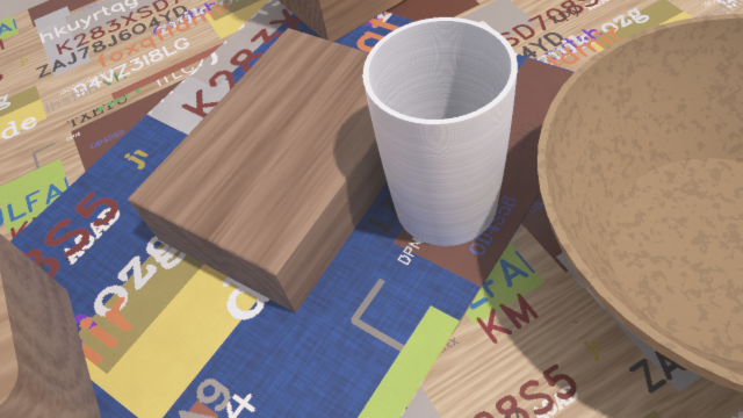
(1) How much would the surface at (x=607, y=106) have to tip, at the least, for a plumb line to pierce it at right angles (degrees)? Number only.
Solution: 61
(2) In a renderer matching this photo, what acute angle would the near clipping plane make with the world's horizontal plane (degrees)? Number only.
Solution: 36
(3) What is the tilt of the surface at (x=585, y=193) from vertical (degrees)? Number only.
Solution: 35
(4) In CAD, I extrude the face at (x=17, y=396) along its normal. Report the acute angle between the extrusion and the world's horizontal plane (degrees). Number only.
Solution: 0
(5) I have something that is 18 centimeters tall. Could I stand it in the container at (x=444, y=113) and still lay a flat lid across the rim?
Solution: Nope.
